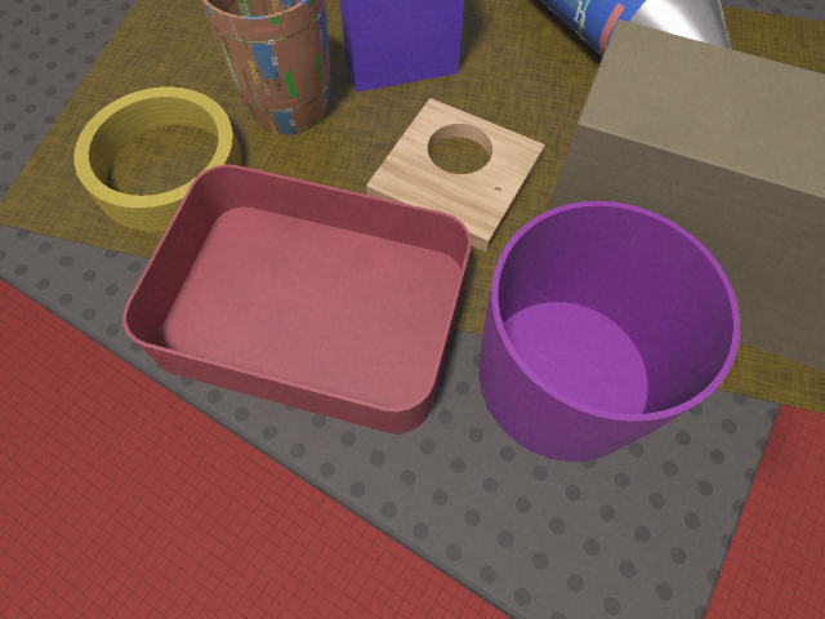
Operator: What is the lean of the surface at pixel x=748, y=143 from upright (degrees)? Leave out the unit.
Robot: 90
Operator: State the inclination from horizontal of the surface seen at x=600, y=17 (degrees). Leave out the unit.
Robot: 78
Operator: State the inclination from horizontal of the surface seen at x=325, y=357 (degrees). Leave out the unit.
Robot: 0
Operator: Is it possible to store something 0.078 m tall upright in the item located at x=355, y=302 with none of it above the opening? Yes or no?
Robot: No.
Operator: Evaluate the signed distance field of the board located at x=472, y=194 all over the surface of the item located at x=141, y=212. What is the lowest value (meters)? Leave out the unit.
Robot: 0.081
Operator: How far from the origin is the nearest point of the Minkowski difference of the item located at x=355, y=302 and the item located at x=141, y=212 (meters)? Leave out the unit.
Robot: 0.004
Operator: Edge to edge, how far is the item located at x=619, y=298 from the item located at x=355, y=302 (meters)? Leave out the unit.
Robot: 0.016
